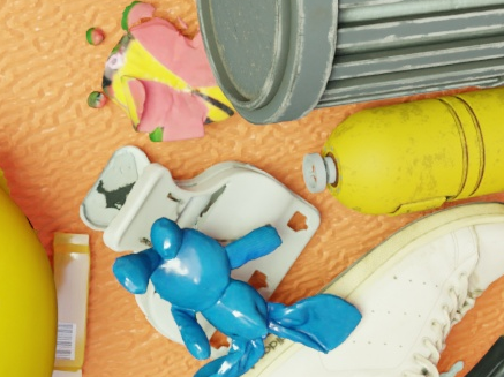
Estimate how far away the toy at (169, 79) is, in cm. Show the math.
Opposite edges: (114, 47), (234, 115)
Physical span ≈ 8.5 cm
Span in pixels = sqrt((234 - 114)^2 + (115 - 47)^2) = 138 px
Focal length ≈ 1060 px
Distance from the camera = focal length * physical span / span in pixels = 1060 * 8.5 / 138 = 65.3 cm
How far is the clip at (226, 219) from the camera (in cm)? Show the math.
Opposite edges: (98, 175), (272, 294)
Physical span ≈ 13.5 cm
Span in pixels = sqrt((272 - 98)^2 + (294 - 175)^2) = 211 px
Distance from the camera = focal length * physical span / span in pixels = 1060 * 13.5 / 211 = 67.8 cm
